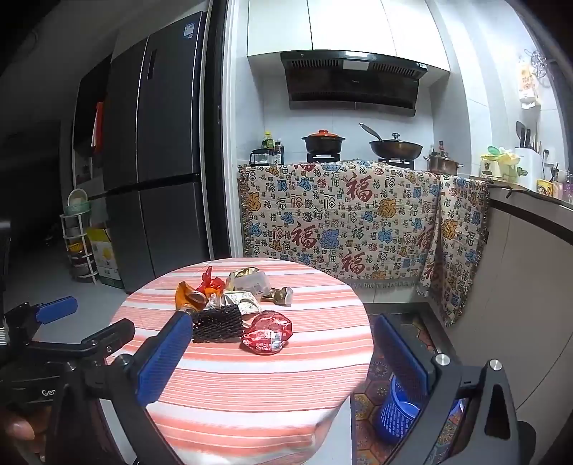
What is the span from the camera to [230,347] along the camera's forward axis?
1.357 feet

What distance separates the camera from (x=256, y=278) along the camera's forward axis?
56.2 centimetres

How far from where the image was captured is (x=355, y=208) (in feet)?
3.064

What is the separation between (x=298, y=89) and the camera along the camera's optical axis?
113.9 cm

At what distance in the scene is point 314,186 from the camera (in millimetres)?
937

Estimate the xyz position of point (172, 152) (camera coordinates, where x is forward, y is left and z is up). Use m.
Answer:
(0.939, 0.549, 0.474)

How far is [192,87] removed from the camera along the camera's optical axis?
2.572 feet

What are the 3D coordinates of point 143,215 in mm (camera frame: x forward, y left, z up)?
(1165, 856, 195)

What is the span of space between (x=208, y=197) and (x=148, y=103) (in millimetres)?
667

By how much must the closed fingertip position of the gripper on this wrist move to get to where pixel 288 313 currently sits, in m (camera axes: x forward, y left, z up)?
(0.394, -0.015, -0.124)

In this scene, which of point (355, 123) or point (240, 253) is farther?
point (355, 123)

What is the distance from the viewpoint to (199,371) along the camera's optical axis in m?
0.348

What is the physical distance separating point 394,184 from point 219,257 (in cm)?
91.6

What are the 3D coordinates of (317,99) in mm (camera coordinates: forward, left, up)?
(1191, -230, 964)

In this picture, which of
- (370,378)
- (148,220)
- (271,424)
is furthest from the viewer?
(148,220)

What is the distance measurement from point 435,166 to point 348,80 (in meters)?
0.746

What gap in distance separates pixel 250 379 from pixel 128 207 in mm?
1379

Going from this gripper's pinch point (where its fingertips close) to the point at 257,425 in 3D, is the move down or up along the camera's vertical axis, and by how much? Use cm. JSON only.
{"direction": "down", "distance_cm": 23.1}

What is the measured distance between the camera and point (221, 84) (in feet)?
2.613

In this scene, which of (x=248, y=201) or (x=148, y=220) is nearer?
(x=248, y=201)

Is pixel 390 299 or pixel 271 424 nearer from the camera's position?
pixel 271 424

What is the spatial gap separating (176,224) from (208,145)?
47.9 centimetres

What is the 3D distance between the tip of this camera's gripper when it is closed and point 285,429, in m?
0.260

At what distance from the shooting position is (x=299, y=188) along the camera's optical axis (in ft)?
3.139

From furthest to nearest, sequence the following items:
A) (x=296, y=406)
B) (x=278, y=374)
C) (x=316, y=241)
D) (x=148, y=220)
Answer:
1. (x=148, y=220)
2. (x=316, y=241)
3. (x=278, y=374)
4. (x=296, y=406)

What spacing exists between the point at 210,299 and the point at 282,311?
0.589ft

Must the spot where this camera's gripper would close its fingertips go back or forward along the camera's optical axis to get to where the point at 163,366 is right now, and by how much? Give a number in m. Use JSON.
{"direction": "back", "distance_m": 0.053}
